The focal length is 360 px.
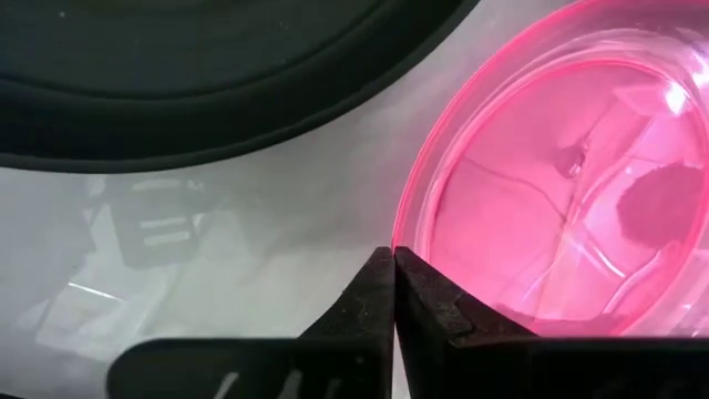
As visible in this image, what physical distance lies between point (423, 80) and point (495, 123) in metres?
0.035

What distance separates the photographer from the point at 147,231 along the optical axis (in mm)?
100

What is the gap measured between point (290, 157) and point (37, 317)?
0.274ft

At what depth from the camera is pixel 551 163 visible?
134 mm

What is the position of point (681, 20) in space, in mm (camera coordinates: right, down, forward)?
(113, -64, 124)

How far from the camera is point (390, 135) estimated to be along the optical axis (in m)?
0.108

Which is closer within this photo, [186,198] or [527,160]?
[186,198]

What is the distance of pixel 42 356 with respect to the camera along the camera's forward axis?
0.339 ft

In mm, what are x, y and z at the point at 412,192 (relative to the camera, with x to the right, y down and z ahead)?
(18, -3, 116)

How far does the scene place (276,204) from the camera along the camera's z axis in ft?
0.350

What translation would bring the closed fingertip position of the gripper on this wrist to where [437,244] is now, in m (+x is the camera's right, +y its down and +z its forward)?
(0.017, -0.005, 0.013)

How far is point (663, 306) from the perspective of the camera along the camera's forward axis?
0.165 metres

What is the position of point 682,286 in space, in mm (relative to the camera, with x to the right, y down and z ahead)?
(151, 39, 165)

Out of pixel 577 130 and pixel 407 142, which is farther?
pixel 577 130

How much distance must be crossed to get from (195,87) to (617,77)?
0.145 metres

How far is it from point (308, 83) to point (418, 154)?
1.56 inches

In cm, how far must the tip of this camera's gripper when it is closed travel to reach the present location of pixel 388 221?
1.5

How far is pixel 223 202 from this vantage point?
103 mm

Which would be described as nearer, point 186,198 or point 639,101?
point 186,198

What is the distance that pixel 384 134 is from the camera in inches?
4.24

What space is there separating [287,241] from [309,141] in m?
0.032

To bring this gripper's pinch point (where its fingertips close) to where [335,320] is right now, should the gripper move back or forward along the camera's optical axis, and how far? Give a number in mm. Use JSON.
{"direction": "back", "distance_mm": 47}

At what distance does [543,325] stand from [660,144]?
3.40 inches

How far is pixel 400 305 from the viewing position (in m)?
0.085

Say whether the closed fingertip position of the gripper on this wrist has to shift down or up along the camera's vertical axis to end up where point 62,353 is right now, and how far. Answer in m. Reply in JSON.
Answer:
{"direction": "down", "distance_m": 0.025}
